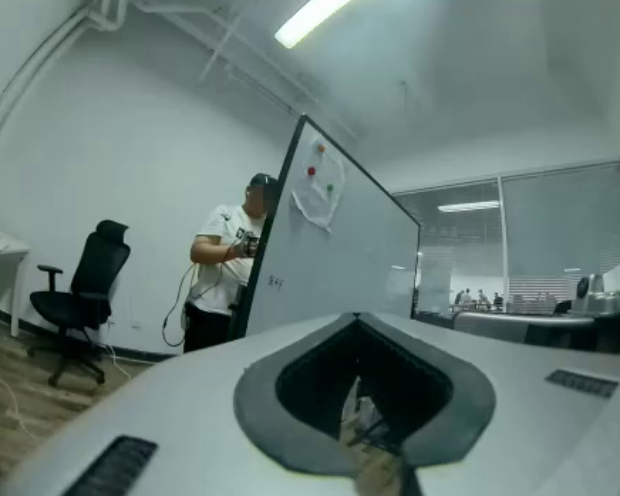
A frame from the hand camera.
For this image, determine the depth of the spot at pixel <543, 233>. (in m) about 1.153 m
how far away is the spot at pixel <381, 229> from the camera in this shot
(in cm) about 102.0 cm
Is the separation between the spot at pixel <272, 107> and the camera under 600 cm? yes
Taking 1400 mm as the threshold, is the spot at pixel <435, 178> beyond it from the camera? yes
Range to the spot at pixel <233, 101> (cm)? about 224.7 cm
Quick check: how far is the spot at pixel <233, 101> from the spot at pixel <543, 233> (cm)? about 356.0 cm
